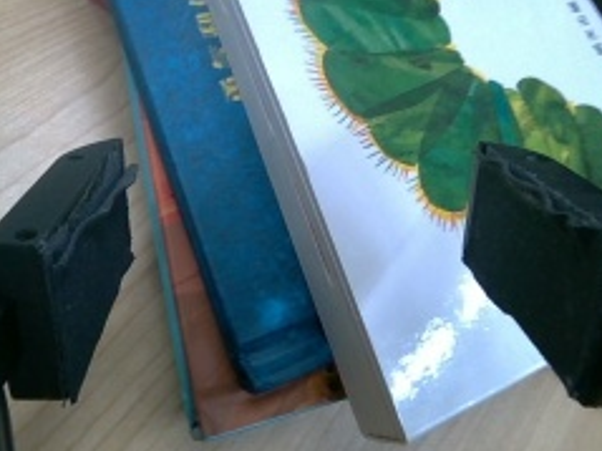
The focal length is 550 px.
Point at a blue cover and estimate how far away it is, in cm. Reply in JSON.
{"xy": [245, 255], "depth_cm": 12.2}
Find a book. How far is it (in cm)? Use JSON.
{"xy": [419, 41], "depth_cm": 13.7}
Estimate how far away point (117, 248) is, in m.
0.086
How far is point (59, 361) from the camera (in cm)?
7.0
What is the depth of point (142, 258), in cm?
14.3
